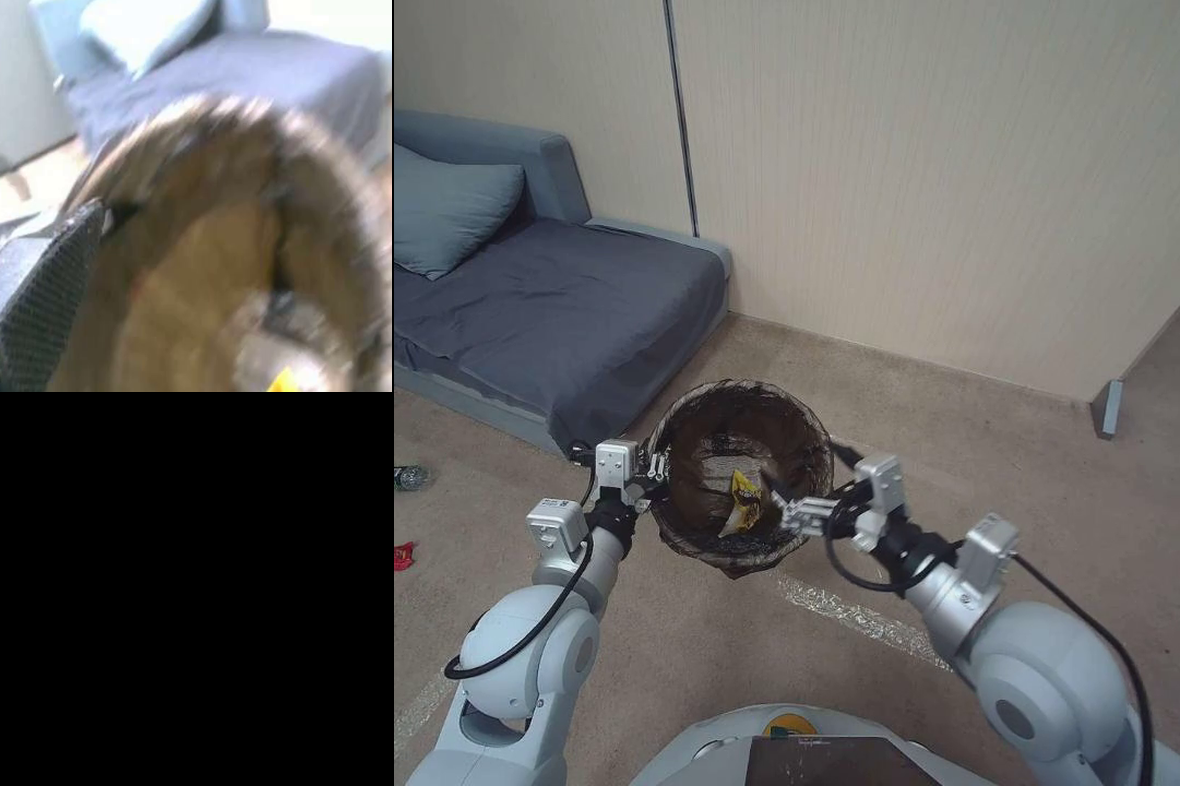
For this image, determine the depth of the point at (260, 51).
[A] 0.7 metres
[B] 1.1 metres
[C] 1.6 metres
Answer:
[B] 1.1 metres
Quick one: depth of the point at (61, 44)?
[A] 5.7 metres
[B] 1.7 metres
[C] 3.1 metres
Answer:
[B] 1.7 metres
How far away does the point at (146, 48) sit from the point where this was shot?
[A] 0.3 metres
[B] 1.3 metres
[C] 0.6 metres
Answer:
[B] 1.3 metres
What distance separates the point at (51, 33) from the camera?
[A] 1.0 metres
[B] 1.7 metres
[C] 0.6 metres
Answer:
[B] 1.7 metres
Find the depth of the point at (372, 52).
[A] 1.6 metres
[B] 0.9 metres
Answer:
[B] 0.9 metres
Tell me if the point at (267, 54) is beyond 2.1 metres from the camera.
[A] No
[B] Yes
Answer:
[A] No
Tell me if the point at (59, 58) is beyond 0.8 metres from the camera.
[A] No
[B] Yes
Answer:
[B] Yes
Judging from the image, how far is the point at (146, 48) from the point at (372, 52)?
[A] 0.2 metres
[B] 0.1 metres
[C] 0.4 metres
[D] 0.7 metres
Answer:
[D] 0.7 metres
